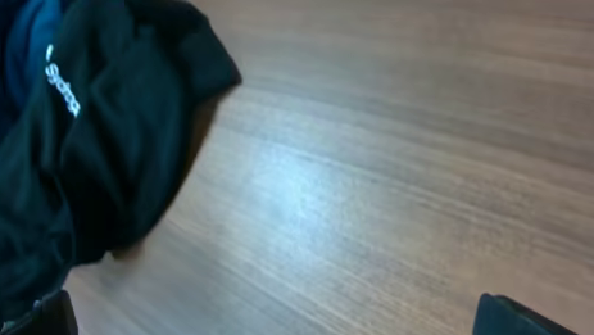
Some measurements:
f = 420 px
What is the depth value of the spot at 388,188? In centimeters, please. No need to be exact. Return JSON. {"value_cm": 29}
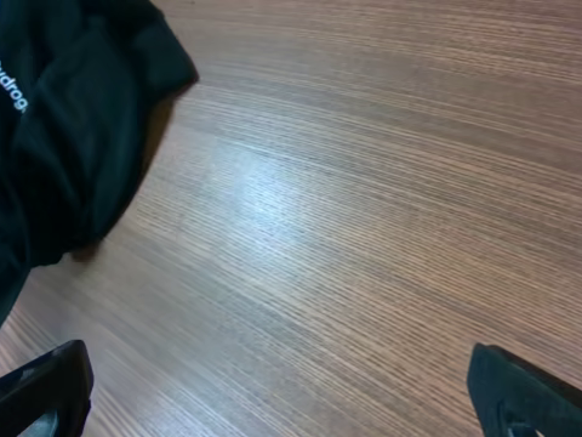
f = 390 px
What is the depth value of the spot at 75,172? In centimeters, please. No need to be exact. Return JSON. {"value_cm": 35}
